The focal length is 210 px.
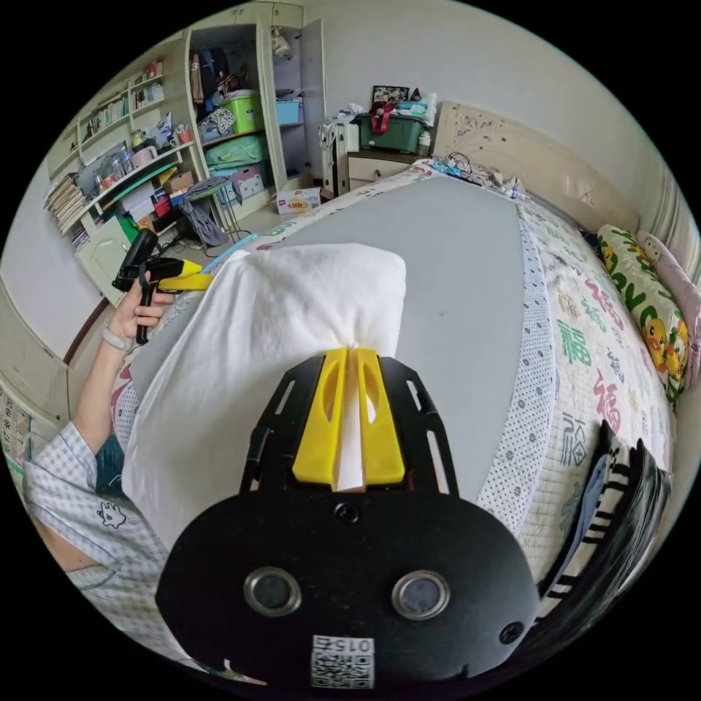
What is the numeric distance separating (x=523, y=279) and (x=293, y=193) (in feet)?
6.441

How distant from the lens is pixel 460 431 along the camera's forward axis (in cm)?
18.0

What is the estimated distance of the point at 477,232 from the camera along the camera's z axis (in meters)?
0.422

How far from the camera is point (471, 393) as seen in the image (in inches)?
7.88

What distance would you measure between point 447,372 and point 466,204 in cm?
75.0

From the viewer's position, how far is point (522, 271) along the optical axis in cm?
34.1

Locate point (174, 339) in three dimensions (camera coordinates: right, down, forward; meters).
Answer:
(-0.240, -0.025, 0.220)

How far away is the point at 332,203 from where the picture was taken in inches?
19.89

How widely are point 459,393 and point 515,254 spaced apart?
451 millimetres

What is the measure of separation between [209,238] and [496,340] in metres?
1.979

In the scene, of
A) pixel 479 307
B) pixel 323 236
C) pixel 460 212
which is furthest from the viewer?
pixel 460 212

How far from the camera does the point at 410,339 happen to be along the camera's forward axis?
23.1 centimetres

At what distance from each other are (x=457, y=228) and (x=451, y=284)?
0.888 ft

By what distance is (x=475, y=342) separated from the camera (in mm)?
232

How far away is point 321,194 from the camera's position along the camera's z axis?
155.4 cm

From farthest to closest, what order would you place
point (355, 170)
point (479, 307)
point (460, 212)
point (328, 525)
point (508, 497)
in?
point (355, 170)
point (460, 212)
point (479, 307)
point (508, 497)
point (328, 525)

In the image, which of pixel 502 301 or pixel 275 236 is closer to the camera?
pixel 502 301

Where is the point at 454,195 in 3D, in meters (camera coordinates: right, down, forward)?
(0.418, -0.656, 0.621)

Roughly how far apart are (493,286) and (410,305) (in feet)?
0.603

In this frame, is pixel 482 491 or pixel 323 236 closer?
pixel 482 491

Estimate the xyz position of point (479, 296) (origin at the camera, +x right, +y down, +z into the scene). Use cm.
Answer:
(19.9, -9.5, 27.7)

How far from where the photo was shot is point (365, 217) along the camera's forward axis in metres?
0.422

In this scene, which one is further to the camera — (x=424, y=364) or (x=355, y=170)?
(x=355, y=170)
